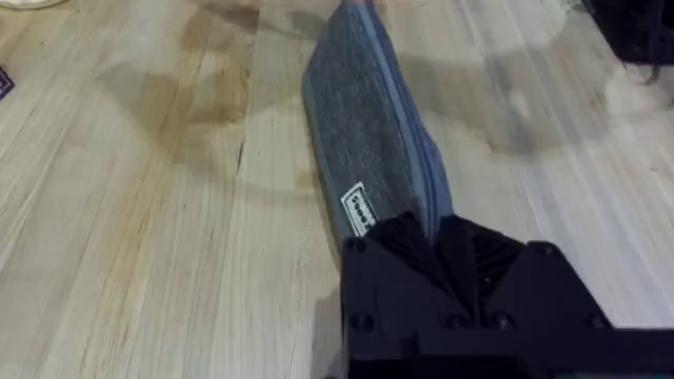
Input: Depth check: is pixel column 203, row 66 in front of the small white label @ column 358, row 208 from the camera's point of view? Yes or no?
Output: no
Input: How far away does pixel column 73, row 104 sit from the point where this was shot? I need it in cm.
Output: ~31.8cm
Input: Tell me by how much pixel column 578, row 120 is farther from the camera than pixel column 581, row 218. I need it in cm.
Output: ~5.8cm
Input: What's the distance from my viewpoint to pixel column 132, row 163? I need it in cm.
Output: ~29.2cm
Input: Distance between pixel column 578, row 120 and the small white label @ column 358, row 208 please
I need it in cm.
Output: ~26.0cm
Input: Depth of pixel column 195, row 220 from the viewer? I need it in cm.
Output: ~27.0cm
Input: I'd like to know the distance between pixel column 73, row 104 and pixel column 132, row 163. I need it in cm.
Output: ~8.5cm
